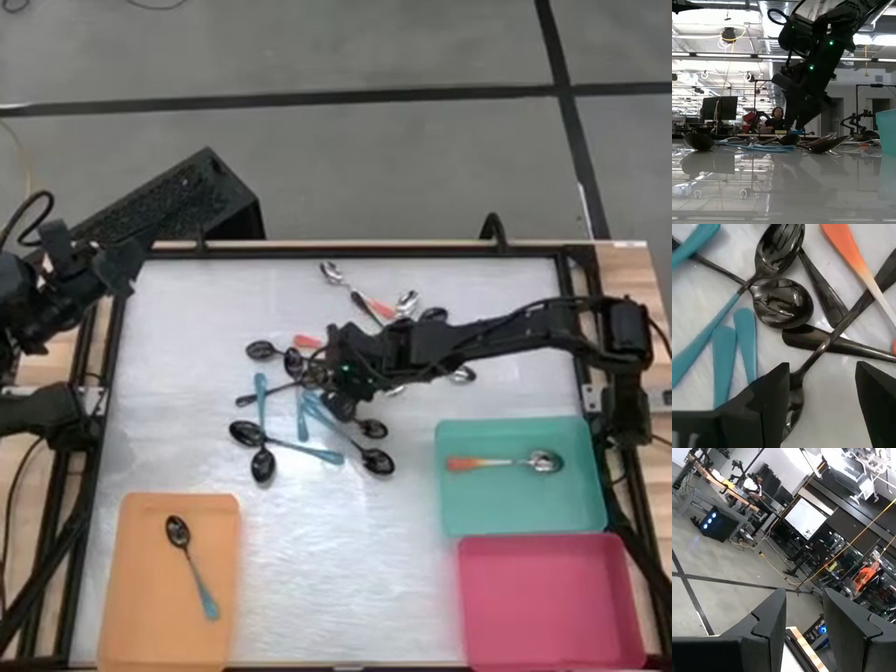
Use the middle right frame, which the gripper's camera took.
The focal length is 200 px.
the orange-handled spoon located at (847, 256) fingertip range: 11 cm
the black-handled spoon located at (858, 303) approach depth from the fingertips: 6 cm
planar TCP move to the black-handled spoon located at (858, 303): right: 3 cm; up: 3 cm
